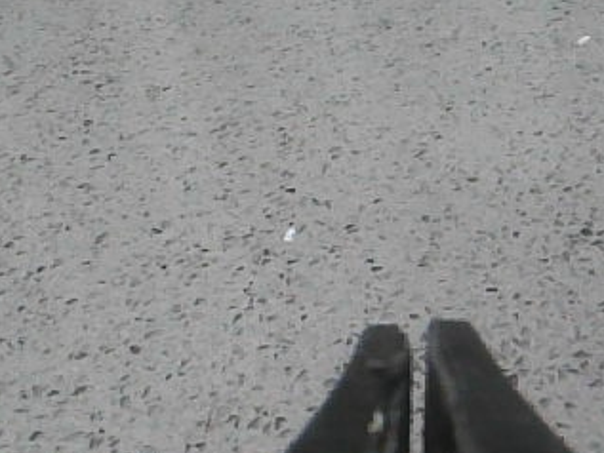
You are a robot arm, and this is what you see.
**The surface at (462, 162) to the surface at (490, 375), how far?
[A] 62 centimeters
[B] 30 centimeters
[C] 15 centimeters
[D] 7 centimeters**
[C] 15 centimeters

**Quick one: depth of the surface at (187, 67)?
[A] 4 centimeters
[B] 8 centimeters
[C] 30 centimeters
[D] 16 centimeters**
[C] 30 centimeters

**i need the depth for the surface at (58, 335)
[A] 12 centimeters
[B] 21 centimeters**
[B] 21 centimeters

